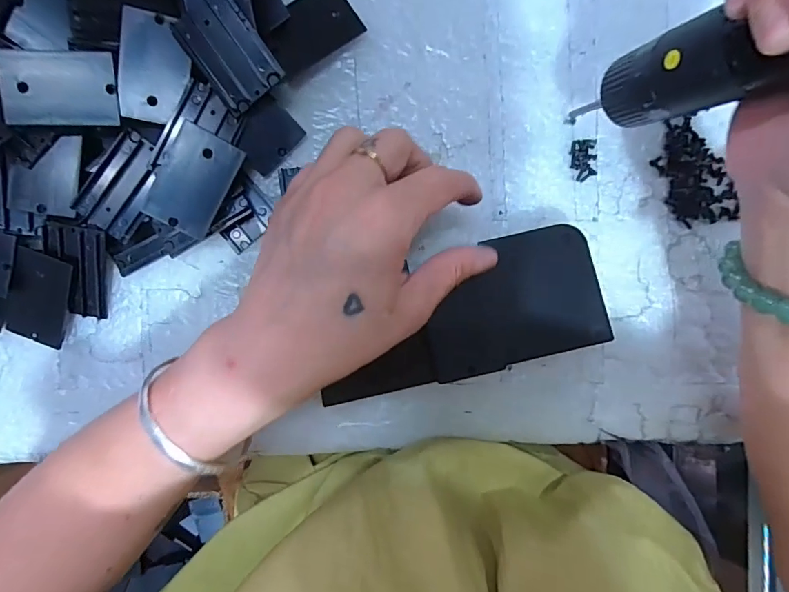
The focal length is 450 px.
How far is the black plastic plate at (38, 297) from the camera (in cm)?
26.7
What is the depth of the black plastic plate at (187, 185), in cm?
24.9
